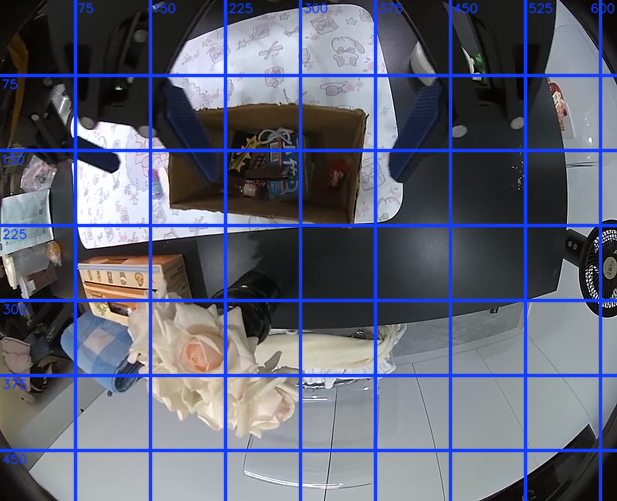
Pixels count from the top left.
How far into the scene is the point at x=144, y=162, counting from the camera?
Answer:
That's 36.4 cm.
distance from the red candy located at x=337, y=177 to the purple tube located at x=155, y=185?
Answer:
Roughly 31.5 cm in a straight line.
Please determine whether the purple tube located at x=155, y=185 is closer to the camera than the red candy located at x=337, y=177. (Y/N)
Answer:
N
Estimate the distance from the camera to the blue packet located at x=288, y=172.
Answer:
That's 28.5 cm.
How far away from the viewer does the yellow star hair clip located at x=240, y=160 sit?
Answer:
Estimated at 31.7 cm.
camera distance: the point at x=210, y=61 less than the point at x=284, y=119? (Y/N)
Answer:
N
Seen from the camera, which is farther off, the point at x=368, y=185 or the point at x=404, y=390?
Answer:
The point at x=404, y=390, I'd say.
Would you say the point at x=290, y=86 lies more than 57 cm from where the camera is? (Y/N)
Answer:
N
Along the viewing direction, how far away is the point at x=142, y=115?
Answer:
6.4 cm from the camera.
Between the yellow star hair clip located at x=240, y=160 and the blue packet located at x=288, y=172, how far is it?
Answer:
Somewhere around 8.5 cm.
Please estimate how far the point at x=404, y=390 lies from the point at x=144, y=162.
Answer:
Somewhere around 130.8 cm.
